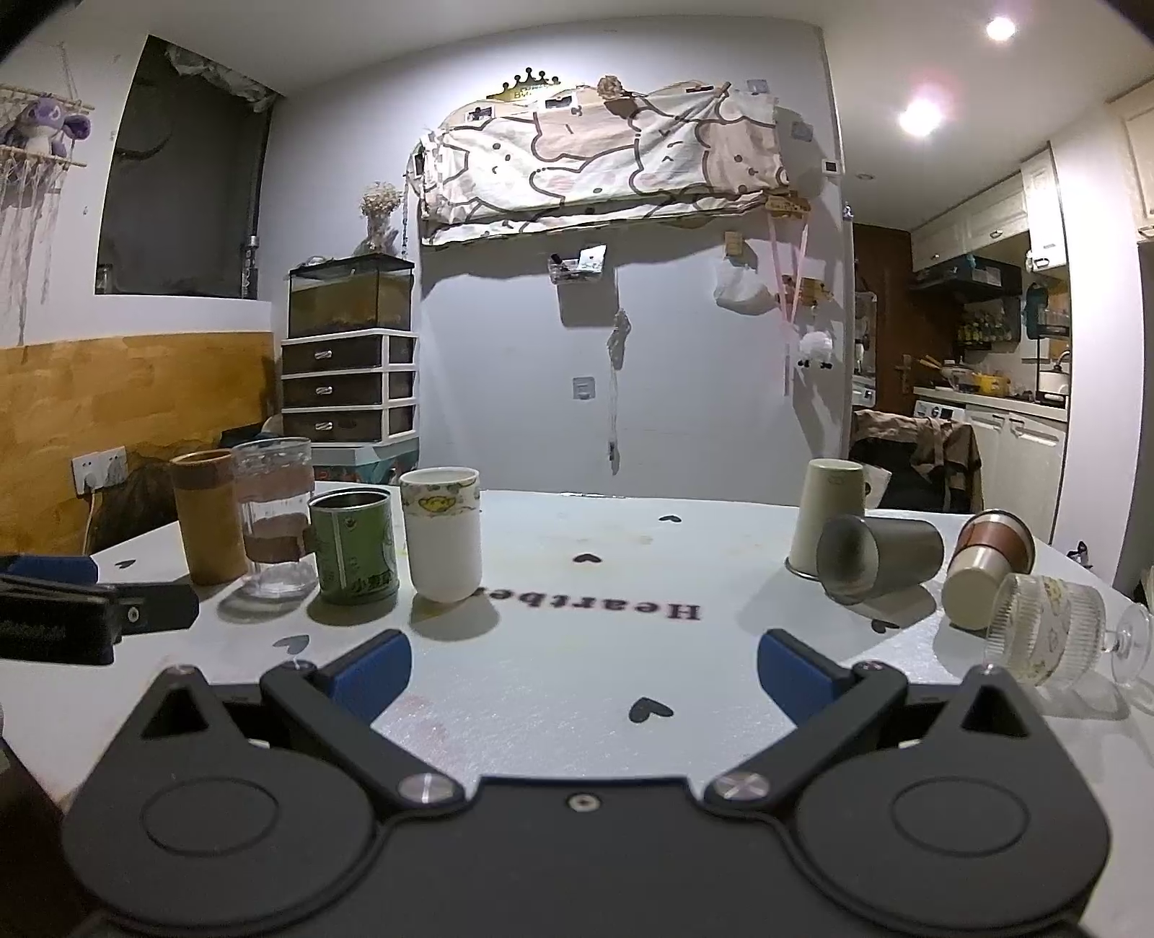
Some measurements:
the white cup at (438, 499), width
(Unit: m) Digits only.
0.057
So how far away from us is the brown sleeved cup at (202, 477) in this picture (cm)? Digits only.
38.9
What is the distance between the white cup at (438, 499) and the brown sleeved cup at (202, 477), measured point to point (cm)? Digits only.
23.8
